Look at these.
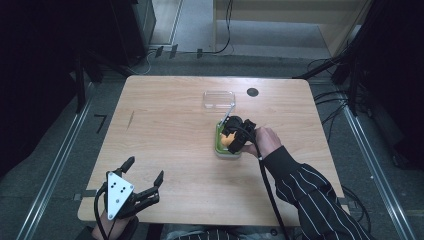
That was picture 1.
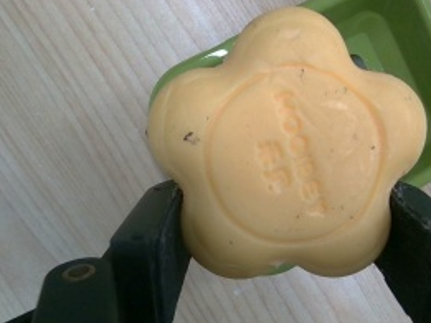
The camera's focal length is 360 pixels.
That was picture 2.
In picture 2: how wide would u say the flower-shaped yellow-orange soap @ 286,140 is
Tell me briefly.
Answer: About 2.0 inches across.
